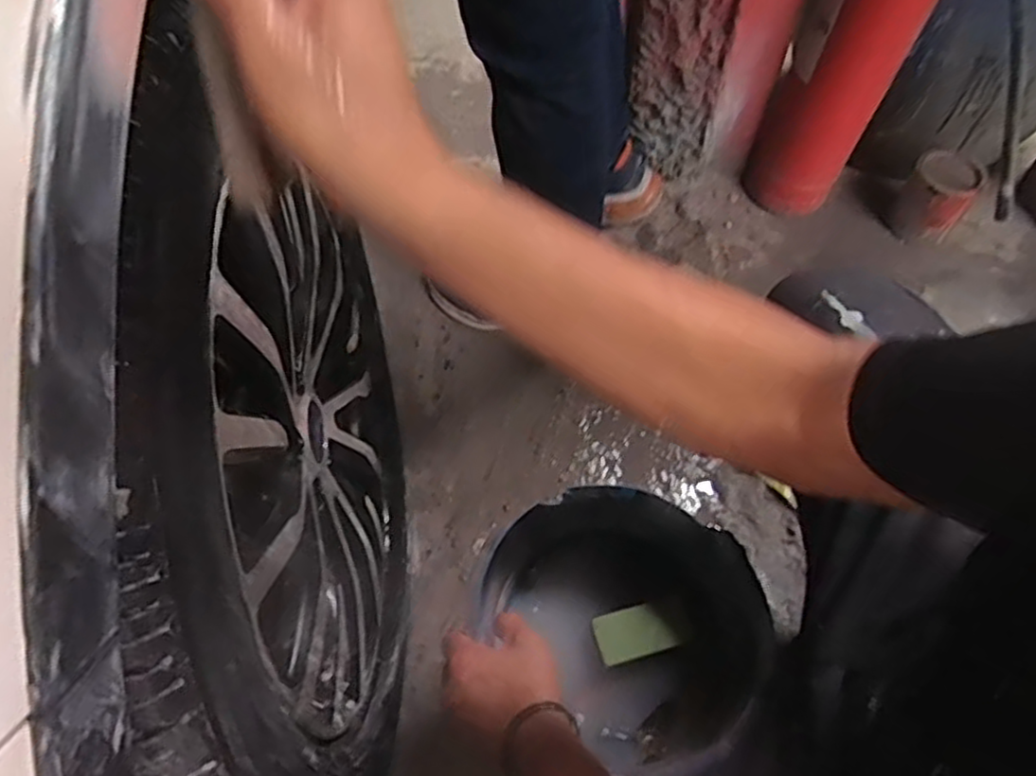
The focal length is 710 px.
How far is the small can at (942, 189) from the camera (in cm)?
107.0
